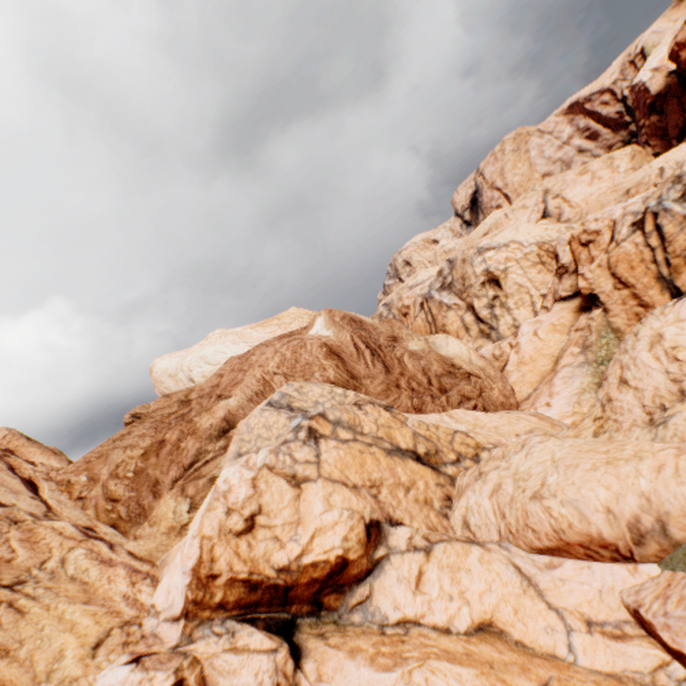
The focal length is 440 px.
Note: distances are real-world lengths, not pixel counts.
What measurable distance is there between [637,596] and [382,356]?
1476 cm

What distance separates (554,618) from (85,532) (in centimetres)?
1406

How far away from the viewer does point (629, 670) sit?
718 cm

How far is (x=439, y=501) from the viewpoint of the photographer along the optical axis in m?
12.9

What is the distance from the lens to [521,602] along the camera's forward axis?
884cm

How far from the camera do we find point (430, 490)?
42.9ft

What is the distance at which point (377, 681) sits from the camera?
25.9 feet

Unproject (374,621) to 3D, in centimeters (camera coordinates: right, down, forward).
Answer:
(76, 657, 999)

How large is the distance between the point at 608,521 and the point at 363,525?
5.51 meters

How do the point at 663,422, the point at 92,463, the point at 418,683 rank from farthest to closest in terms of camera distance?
1. the point at 92,463
2. the point at 663,422
3. the point at 418,683

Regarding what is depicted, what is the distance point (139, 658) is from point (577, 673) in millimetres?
8988

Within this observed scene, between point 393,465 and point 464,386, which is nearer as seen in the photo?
point 393,465

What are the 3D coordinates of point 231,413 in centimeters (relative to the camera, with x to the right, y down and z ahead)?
(-457, 297, 1832)

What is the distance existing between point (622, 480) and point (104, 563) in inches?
550

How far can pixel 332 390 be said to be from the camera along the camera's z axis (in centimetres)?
1650

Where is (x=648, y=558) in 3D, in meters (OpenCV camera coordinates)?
(6.17, 4.35, 8.25)

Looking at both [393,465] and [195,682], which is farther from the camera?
[393,465]

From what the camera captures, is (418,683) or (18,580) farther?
(18,580)

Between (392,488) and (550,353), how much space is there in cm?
2202

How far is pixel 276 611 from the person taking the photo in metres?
10.2

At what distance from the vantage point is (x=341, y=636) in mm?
9529

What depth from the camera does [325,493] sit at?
11.4 m

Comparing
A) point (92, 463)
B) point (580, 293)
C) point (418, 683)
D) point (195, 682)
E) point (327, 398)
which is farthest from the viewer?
point (580, 293)
